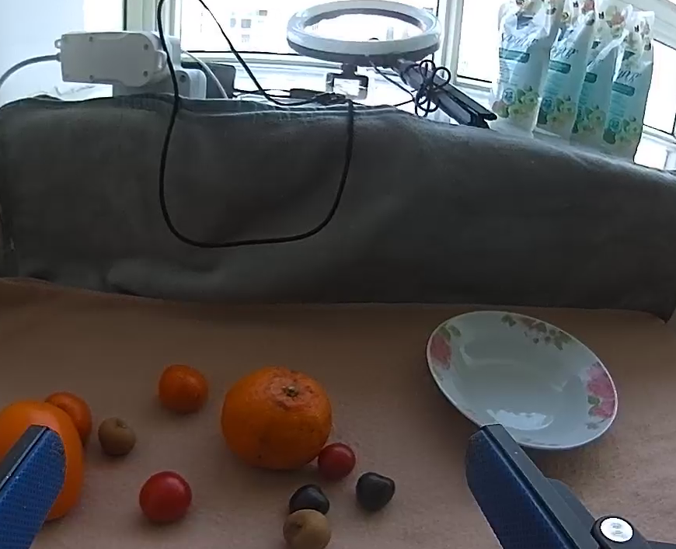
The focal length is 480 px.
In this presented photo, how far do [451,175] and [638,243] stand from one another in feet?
0.880

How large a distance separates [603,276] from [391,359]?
28.8 centimetres

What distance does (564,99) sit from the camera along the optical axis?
578 mm

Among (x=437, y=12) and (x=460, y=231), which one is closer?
(x=460, y=231)

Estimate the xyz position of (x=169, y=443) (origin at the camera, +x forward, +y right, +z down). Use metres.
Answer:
(0.303, -0.115, 0.119)

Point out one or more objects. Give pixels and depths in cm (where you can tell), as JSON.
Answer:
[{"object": "smooth orange", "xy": [12, 431]}, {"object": "ring light", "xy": [363, 35]}, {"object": "empty floral plate", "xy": [532, 396], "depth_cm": 38.8}, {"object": "grey cushion", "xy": [353, 210], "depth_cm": 41.3}]

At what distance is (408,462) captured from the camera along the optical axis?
0.319 metres

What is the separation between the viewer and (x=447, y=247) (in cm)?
44.1

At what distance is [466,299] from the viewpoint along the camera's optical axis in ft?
1.597

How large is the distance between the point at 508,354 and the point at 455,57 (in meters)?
0.920

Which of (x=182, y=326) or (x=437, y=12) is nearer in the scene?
(x=182, y=326)

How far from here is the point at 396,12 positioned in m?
0.728

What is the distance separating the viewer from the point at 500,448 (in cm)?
9.6

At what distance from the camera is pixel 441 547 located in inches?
10.06

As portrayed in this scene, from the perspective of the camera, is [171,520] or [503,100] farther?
[503,100]

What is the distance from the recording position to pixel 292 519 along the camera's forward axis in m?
0.242

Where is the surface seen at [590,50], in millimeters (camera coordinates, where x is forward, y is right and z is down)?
(547, 364, -309)

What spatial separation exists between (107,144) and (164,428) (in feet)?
0.806
